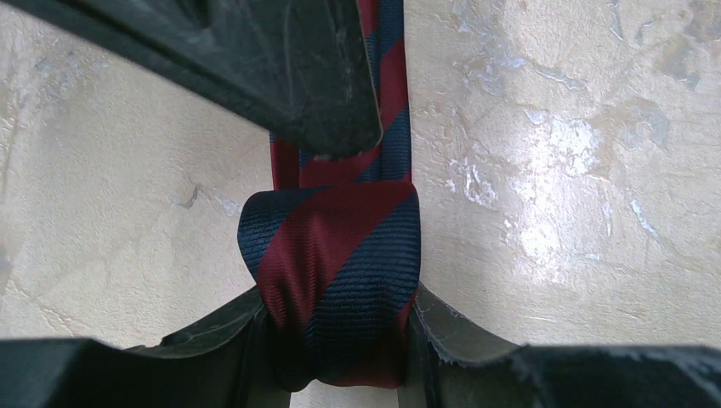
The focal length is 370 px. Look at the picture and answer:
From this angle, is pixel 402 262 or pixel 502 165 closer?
pixel 402 262

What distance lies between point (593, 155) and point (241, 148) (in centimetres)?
15.3

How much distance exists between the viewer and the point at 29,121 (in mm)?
186

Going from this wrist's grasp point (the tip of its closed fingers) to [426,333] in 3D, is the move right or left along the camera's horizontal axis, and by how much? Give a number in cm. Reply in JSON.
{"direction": "right", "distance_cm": 2.0}

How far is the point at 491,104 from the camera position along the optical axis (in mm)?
158

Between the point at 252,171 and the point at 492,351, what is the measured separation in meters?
0.136

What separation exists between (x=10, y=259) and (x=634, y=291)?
0.281 meters

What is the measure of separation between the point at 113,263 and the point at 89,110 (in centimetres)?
7.8

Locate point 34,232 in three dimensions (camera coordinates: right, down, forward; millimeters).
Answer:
(-162, 13, 178)

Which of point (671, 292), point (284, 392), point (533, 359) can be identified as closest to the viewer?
point (533, 359)

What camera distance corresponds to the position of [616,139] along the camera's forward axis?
150mm

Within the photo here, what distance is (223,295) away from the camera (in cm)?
16.3

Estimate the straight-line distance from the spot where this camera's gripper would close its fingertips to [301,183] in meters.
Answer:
0.041

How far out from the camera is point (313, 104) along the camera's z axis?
0.223 feet

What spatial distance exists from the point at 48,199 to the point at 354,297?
18.1 centimetres

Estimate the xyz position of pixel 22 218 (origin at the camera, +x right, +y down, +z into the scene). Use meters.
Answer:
(-0.170, 0.006, 0.180)

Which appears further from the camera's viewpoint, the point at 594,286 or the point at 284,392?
the point at 594,286

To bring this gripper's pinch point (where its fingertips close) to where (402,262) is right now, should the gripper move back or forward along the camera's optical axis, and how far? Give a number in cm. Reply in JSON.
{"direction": "back", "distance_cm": 5.8}

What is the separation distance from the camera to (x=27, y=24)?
193mm

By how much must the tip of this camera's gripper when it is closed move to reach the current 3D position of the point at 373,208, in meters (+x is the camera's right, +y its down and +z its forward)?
(0.010, -0.024, -0.051)

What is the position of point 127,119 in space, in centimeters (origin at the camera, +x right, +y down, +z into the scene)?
(-11.7, -4.2, 17.9)

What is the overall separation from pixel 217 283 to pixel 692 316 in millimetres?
193

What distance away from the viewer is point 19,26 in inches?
7.63

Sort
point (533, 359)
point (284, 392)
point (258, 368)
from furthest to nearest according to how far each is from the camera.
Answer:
1. point (284, 392)
2. point (258, 368)
3. point (533, 359)

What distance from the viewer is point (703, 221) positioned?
0.467 feet

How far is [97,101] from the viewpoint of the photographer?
18.2 cm
